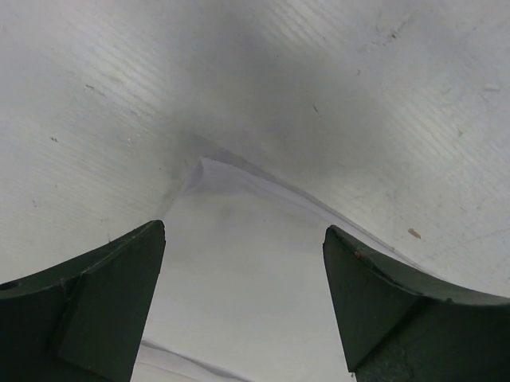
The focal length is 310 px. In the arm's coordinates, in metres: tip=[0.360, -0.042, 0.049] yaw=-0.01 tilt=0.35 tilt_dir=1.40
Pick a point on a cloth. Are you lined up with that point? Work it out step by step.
Cloth: at (202, 163)
Where the gripper would land: (241, 191)
Offset right in the image ≈ -0.021 m
Offset up in the image ≈ 0.019 m
Image right, in the arm's axes = (cos(yaw), sin(yaw)) = (cos(-0.01), sin(-0.01)) = (1.000, -0.010)
Image up, in the arm's axes = (-sin(yaw), cos(yaw)) = (0.010, 1.000)
Move = offset right × image right + offset up × image up = -0.021 × (1.000, -0.010) + 0.019 × (0.010, 1.000) = (-0.021, 0.019) m
Target = tip + move = (0.360, -0.042) + (-0.021, 0.019) = (0.339, -0.023) m
Distance to move = √((-0.021)² + 0.019²) = 0.028 m
Lined up (within 0.02 m)? 0.028 ≥ 0.02, so no
